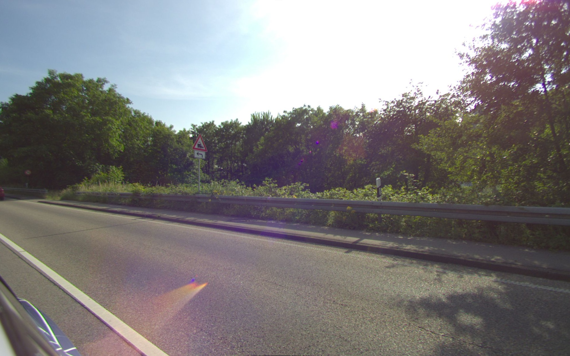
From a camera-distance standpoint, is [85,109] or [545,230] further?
[85,109]

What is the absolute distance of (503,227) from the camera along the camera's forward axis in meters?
6.13

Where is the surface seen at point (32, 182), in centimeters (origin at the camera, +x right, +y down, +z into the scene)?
(-3033, 66, 3618)

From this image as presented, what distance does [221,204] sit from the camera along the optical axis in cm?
1143

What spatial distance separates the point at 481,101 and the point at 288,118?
3352 cm

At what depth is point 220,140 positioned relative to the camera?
69239 millimetres

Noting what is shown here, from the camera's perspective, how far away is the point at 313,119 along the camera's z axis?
36.3 metres

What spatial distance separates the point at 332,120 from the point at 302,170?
7.09 meters

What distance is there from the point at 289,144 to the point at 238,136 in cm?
2956

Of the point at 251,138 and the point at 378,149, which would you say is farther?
the point at 251,138

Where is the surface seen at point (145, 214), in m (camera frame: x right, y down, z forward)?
(-5.81, 1.57, 12.77)

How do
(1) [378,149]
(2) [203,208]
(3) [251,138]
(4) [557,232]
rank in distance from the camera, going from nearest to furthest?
1. (4) [557,232]
2. (2) [203,208]
3. (1) [378,149]
4. (3) [251,138]

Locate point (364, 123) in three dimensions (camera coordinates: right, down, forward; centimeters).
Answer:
(925, -568, 3256)

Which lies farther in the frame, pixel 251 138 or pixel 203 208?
pixel 251 138

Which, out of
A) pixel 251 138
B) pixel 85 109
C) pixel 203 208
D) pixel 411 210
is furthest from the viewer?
pixel 251 138

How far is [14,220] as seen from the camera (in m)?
12.3

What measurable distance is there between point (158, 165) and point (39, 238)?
3229 centimetres

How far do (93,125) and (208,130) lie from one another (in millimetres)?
41646

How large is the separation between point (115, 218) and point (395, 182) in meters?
24.2

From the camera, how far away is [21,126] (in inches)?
1161

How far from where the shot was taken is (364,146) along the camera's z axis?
114 feet

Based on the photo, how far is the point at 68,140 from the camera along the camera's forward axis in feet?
104

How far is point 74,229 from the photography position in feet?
31.3
